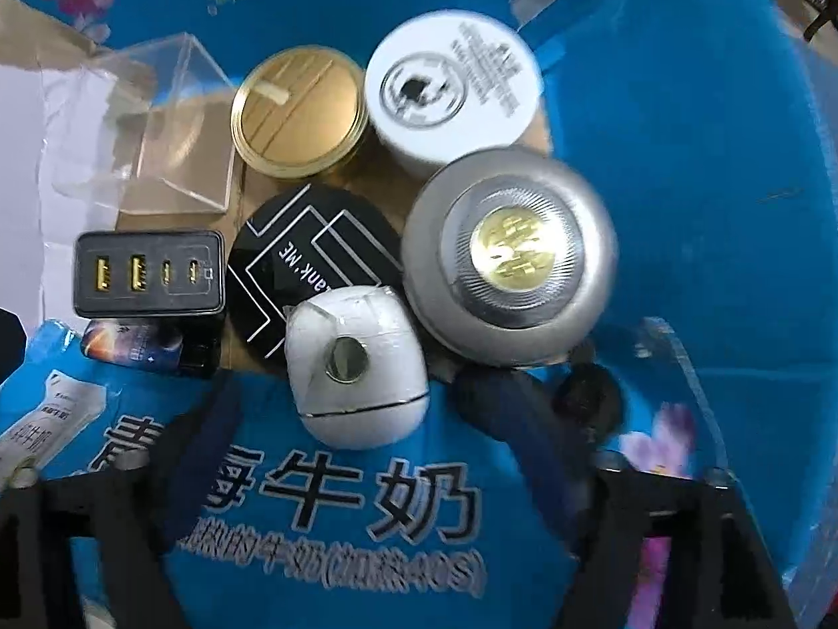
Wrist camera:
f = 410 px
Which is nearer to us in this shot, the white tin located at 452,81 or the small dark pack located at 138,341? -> The white tin
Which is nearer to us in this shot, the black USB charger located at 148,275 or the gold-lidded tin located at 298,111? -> The black USB charger
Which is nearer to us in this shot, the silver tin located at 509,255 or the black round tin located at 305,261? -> The silver tin
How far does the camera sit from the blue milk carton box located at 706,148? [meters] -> 0.098m
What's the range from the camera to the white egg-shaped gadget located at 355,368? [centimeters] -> 12.6cm
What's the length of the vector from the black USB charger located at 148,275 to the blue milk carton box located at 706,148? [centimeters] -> 19.5cm
